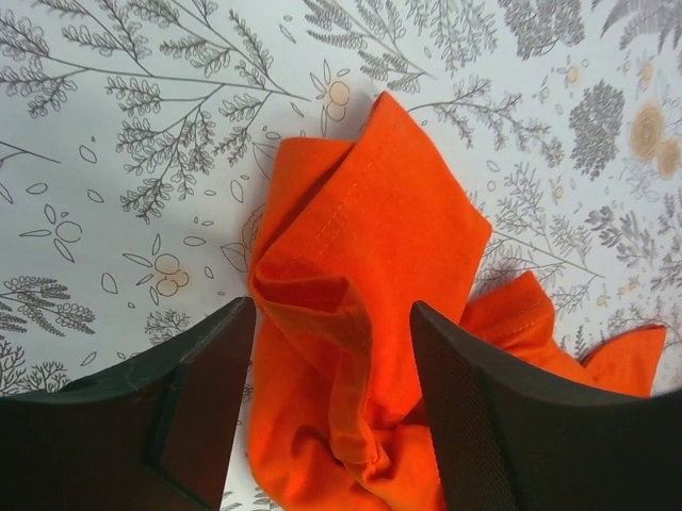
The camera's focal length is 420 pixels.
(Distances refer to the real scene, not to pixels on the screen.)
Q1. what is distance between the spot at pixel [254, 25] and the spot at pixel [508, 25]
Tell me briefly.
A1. Straight line: 144 millimeters.

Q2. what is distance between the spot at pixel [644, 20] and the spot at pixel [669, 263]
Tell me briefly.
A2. Straight line: 199 millimeters.

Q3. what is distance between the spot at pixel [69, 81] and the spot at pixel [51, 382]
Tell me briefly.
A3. Straight line: 113 millimeters.

